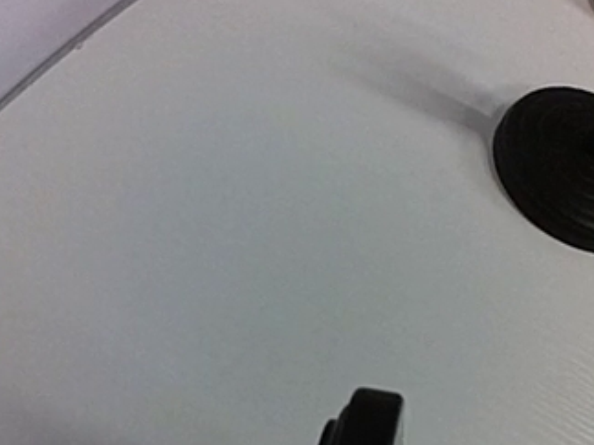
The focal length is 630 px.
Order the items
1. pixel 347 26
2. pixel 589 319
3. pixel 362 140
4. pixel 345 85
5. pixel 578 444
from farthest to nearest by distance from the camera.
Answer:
pixel 347 26 > pixel 345 85 > pixel 362 140 > pixel 589 319 > pixel 578 444

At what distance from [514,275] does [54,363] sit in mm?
229

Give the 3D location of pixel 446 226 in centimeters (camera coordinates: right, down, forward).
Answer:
(7.7, 0.1, 31.7)

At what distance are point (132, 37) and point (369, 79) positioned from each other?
0.506 feet

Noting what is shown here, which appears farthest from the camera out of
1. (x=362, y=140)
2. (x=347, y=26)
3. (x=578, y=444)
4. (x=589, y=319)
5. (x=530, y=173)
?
(x=347, y=26)

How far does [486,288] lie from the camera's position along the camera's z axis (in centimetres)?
29.8

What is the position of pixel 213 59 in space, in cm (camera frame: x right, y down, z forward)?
(-5.2, -10.1, 37.8)

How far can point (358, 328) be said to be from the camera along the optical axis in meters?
0.285

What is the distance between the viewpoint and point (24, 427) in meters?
0.254

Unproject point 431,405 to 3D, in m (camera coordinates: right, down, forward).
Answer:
(0.060, 0.081, 0.265)

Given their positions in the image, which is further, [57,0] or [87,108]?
[57,0]

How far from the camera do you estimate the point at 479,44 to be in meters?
0.396

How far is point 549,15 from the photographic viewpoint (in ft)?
1.382

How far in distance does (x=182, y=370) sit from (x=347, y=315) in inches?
3.16

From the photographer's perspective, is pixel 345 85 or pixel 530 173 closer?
pixel 530 173

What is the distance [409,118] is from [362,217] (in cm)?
7.6

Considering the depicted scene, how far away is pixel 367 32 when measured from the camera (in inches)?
15.61

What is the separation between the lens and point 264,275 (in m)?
0.298

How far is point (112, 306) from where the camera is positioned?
0.287 meters

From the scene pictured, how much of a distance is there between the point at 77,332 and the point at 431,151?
21.0 centimetres

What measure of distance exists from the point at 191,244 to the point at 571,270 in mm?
195

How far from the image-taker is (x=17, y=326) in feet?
0.918

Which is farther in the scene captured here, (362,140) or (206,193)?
(362,140)
